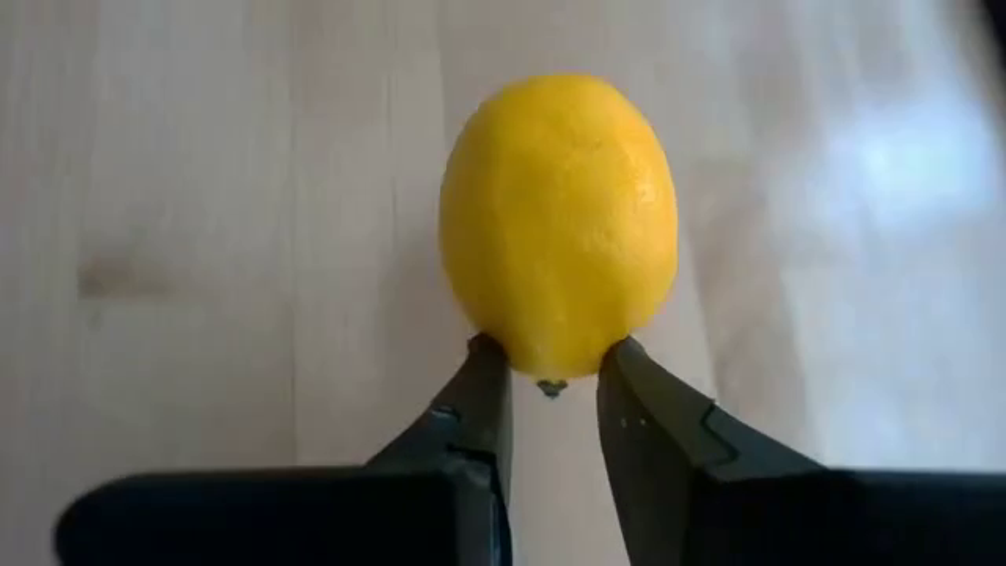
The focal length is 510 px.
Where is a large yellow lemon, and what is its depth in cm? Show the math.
Location: (557, 191)
Edge pixels: (537, 77), (578, 374)
Apparent size = sqrt((578 - 537)**2 + (374 - 77)**2) = 300 px
Physical size ~ 6.1 cm
Distance from the camera = focal length * physical size / apparent size = 510 * 6.1 / 300 = 10.4 cm
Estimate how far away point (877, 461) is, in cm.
20.8
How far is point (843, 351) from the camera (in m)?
0.216
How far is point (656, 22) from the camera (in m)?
0.221
